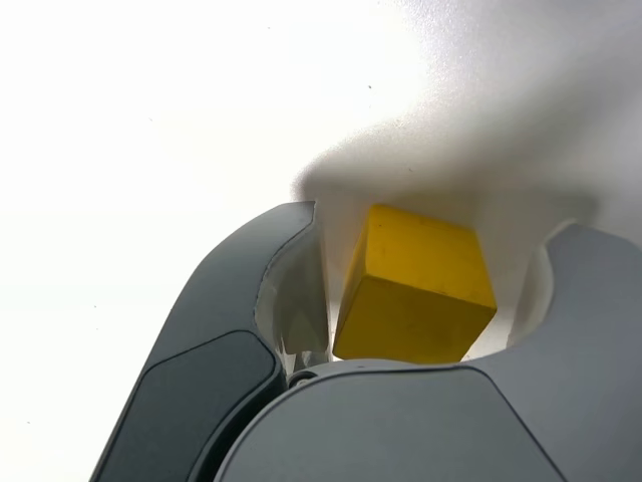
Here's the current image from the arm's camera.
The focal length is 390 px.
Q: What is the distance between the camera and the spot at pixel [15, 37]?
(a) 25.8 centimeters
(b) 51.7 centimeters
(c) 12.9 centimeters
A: (c) 12.9 centimeters
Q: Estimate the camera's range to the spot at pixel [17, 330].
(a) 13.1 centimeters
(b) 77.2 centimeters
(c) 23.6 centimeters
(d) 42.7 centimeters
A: (c) 23.6 centimeters
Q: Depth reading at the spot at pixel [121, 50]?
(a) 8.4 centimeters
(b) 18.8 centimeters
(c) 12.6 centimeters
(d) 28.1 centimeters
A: (c) 12.6 centimeters
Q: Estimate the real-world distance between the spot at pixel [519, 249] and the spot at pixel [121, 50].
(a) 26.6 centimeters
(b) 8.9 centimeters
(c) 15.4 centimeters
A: (c) 15.4 centimeters
